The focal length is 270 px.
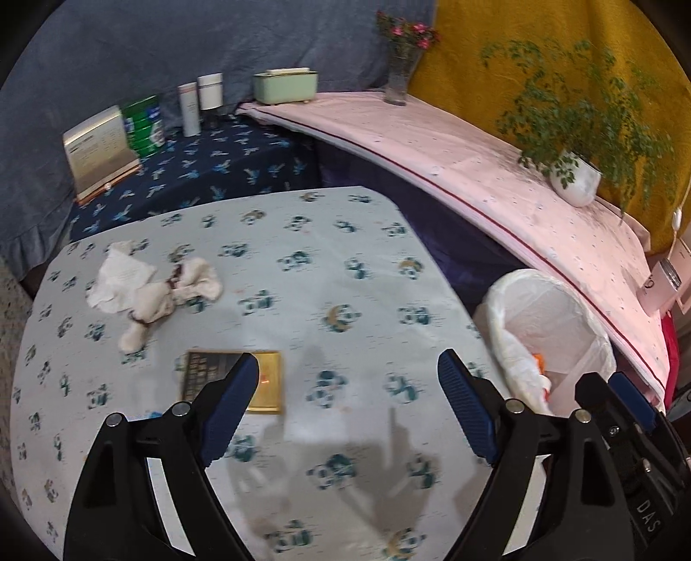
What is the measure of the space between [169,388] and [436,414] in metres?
0.246

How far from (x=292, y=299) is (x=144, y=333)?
16.9 centimetres

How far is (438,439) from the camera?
0.190 m

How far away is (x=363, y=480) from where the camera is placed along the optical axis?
166mm

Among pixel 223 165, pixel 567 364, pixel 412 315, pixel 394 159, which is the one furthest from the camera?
pixel 223 165

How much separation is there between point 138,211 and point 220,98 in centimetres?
53.2

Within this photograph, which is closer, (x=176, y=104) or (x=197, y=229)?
(x=197, y=229)

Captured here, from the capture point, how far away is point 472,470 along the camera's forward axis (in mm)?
169

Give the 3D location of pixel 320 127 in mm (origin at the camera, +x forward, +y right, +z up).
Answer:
(558, -61, 365)

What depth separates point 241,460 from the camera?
6.50 inches

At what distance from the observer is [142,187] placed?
1.521 ft

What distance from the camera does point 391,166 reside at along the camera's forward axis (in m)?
0.469

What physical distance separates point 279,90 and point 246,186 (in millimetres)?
352

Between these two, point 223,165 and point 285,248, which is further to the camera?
point 223,165

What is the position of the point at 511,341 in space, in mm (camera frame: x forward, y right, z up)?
(244, 180, -67)

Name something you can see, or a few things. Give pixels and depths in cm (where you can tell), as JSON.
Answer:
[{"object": "panda-print table", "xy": [302, 267], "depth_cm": 30.4}, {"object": "pink-covered shelf", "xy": [432, 142], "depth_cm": 58.8}, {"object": "blue drape", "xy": [129, 56]}]

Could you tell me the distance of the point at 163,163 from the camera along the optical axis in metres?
0.542

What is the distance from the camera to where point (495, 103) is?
0.733 m
